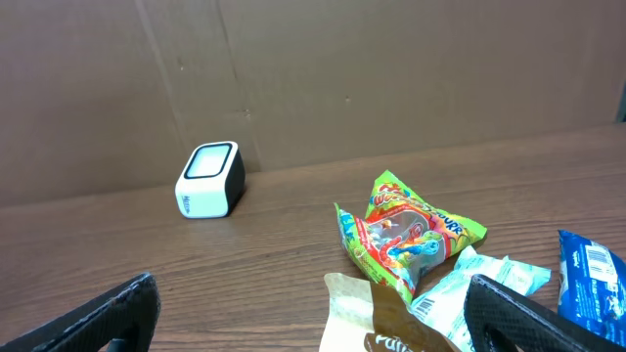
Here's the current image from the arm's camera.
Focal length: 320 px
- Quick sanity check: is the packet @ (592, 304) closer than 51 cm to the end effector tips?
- Yes.
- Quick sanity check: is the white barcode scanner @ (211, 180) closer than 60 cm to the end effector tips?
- Yes.
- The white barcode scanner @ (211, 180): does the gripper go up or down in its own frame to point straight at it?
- Down.
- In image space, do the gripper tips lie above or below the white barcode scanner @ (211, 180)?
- Below.
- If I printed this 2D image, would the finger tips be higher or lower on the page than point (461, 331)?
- Higher.
